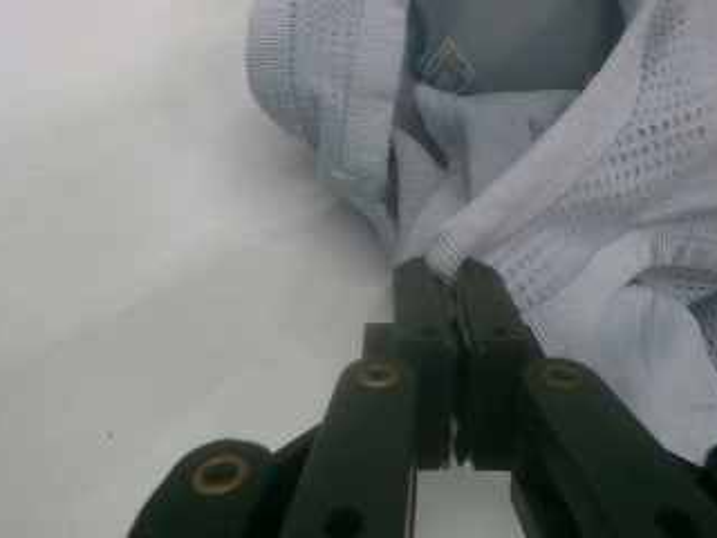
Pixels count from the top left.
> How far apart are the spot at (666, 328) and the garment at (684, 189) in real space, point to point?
About 3.6 centimetres.
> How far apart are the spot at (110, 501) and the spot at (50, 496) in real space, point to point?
About 1.4 centimetres.
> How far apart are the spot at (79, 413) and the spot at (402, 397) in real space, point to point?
About 10.5 centimetres.
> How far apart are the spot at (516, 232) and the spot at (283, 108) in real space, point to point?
About 7.1 centimetres.
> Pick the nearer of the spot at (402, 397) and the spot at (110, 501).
The spot at (402, 397).
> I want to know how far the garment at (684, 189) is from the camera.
About 11.5 centimetres.
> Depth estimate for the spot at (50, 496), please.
About 12.5 centimetres.
